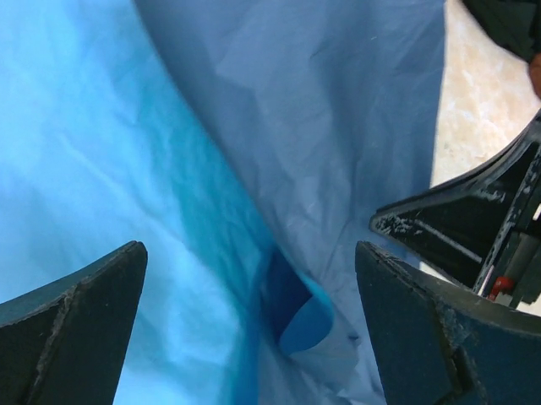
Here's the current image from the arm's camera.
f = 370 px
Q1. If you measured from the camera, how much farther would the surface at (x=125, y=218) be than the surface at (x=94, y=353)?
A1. Roughly 13.3 centimetres.

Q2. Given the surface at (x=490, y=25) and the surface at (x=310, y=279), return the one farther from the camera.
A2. The surface at (x=490, y=25).

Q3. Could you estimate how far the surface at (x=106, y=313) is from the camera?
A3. Roughly 10.6 centimetres.

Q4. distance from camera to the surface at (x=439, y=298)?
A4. Roughly 8.8 centimetres.

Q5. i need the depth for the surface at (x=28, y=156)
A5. Roughly 21.1 centimetres.

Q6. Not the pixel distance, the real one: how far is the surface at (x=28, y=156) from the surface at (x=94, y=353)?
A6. Roughly 16.5 centimetres.

